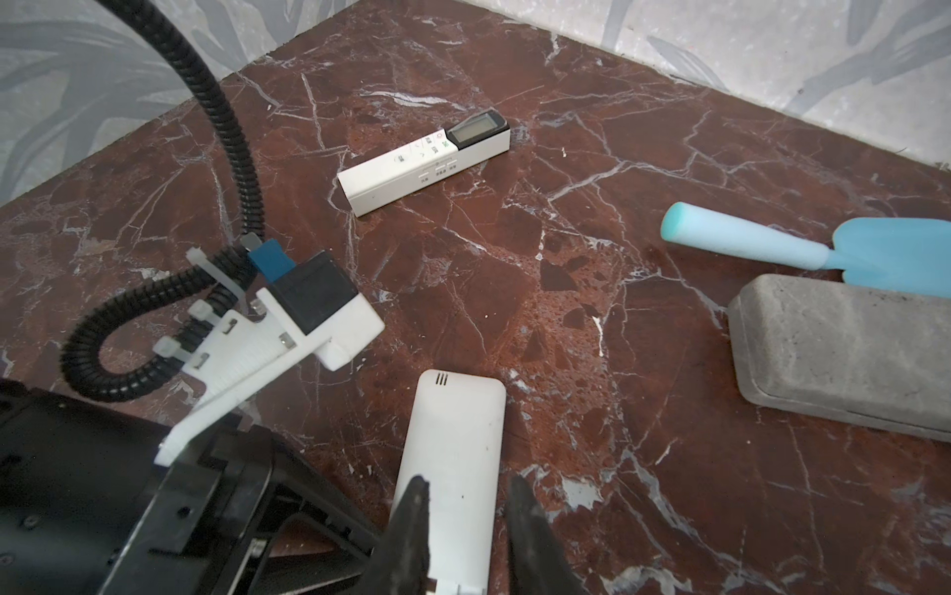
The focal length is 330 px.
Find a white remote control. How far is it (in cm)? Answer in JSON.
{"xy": [437, 155], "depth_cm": 28.2}
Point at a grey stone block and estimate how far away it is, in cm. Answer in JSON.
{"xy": [840, 352], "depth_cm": 17.4}
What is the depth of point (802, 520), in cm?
17.2
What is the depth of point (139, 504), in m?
0.11
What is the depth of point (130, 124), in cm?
43.0
